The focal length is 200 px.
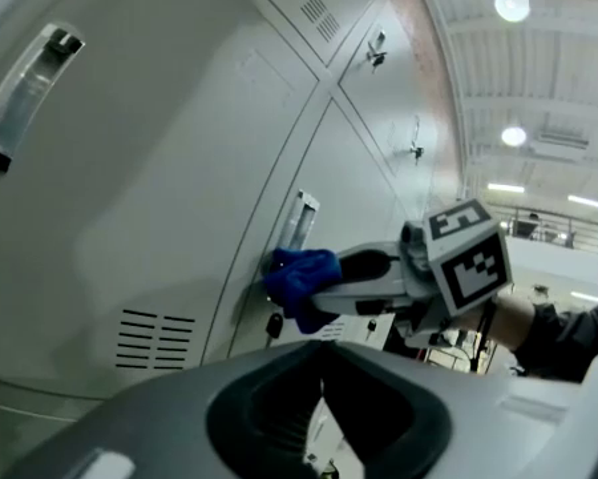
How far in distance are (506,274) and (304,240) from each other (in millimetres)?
219

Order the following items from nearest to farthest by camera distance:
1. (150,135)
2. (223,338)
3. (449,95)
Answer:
(150,135), (223,338), (449,95)

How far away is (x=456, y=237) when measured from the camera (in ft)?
0.427

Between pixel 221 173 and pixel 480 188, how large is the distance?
225.37 inches

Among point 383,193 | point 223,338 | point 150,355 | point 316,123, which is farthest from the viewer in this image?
point 383,193

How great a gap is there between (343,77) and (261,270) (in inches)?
11.76

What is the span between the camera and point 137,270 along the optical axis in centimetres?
13.6

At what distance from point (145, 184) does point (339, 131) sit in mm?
248

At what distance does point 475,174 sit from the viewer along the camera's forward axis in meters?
3.650

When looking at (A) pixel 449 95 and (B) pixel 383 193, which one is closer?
(B) pixel 383 193

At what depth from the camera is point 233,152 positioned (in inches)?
6.85

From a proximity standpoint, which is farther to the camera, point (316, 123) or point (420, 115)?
point (420, 115)

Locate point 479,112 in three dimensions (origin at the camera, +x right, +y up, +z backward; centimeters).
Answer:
(356.6, 267.6, -275.3)

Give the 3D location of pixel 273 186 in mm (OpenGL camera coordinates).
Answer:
(-28, 56, -211)

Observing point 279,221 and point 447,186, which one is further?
point 447,186

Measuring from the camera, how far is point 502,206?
308.5 cm

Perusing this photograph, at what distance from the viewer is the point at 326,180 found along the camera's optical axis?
10.56 inches

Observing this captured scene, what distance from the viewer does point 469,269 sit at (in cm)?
12.3

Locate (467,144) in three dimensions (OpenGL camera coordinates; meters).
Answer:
(3.760, 2.246, -3.427)

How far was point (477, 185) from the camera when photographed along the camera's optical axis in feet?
12.071

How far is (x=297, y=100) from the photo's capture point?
20.8 cm

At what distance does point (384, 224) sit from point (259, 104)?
35.6 cm

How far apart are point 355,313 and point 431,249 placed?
9.3cm
